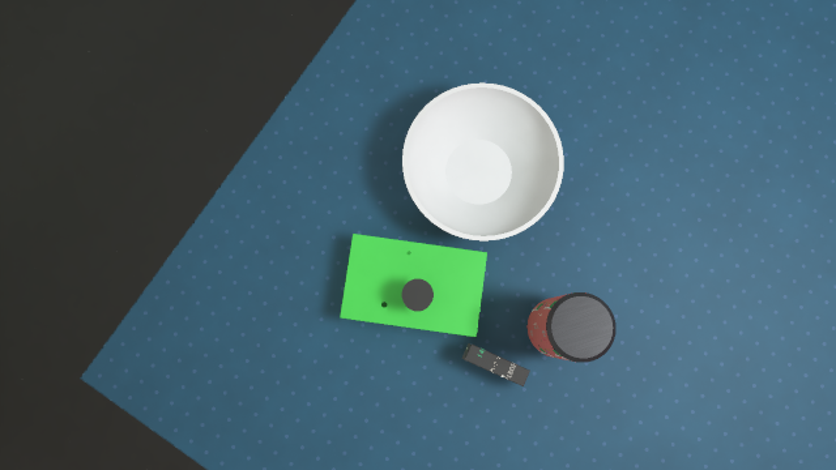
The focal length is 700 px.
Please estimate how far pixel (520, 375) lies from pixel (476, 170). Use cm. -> 23.3
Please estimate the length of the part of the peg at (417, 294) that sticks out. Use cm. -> 3.3
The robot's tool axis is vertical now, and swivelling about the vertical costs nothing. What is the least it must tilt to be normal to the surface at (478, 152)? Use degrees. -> 0
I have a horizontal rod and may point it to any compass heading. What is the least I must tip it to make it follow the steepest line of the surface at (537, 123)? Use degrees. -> 61
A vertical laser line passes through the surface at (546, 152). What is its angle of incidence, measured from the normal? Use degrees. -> 56
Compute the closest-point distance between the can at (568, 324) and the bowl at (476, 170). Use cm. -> 7.6
